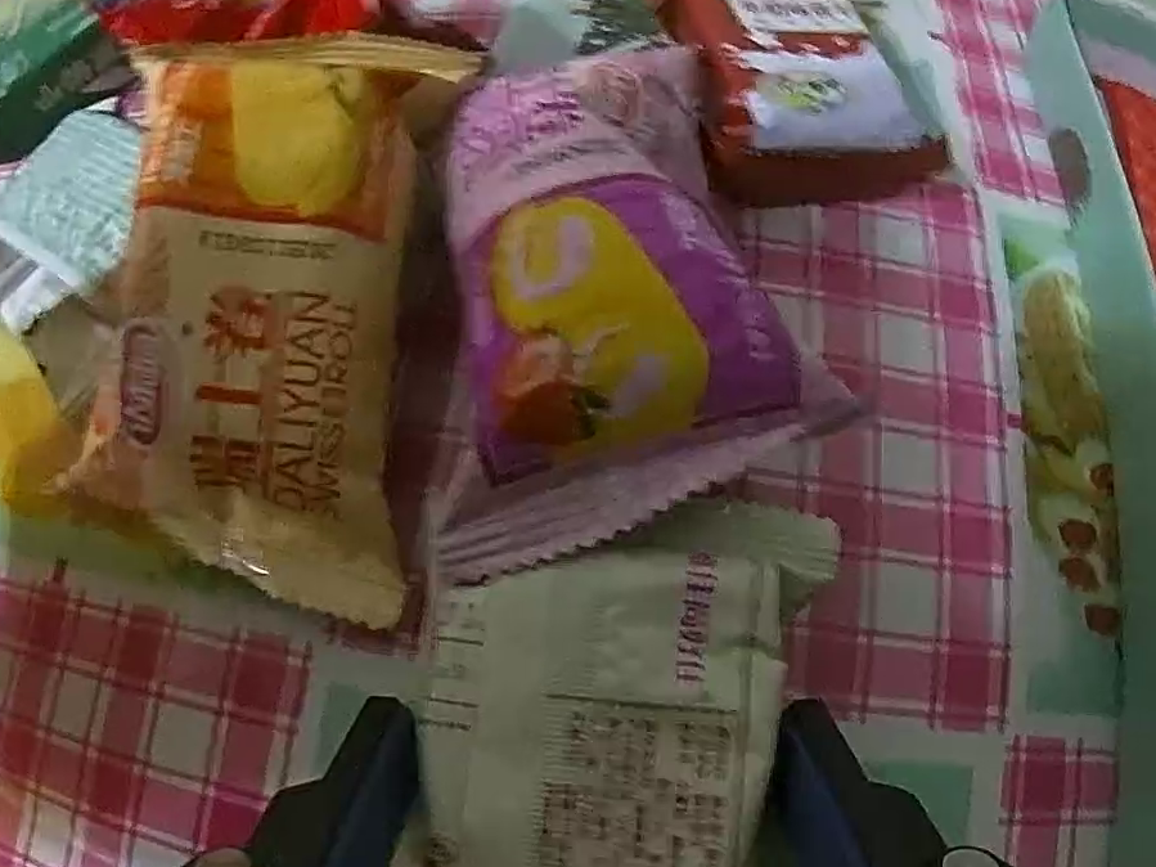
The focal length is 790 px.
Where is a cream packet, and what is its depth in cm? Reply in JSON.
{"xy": [597, 728], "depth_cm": 10.8}
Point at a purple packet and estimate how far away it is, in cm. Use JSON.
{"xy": [633, 369], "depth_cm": 10.9}
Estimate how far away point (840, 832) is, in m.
0.084
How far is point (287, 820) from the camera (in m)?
0.083
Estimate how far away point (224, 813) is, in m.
0.119
